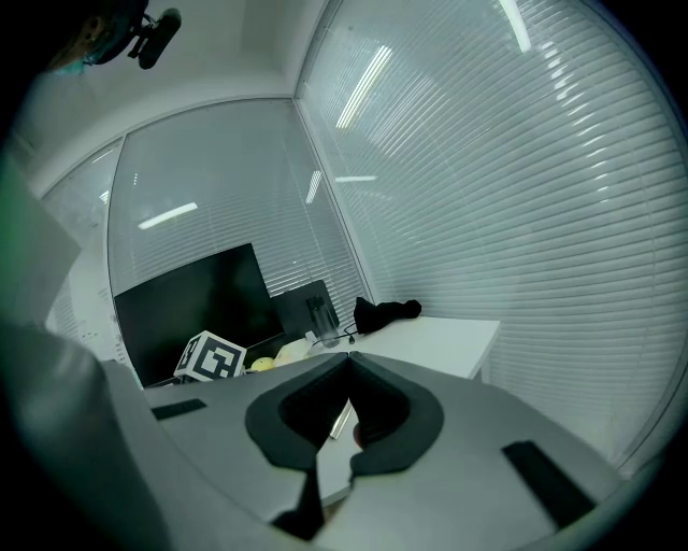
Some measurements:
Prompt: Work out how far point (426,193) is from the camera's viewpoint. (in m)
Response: 0.428

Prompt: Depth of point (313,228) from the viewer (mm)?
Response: 812

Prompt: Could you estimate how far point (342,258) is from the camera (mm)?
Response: 850

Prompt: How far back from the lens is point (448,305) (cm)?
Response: 47.8

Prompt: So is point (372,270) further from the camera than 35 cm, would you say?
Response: Yes

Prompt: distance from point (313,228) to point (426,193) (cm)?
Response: 56.0

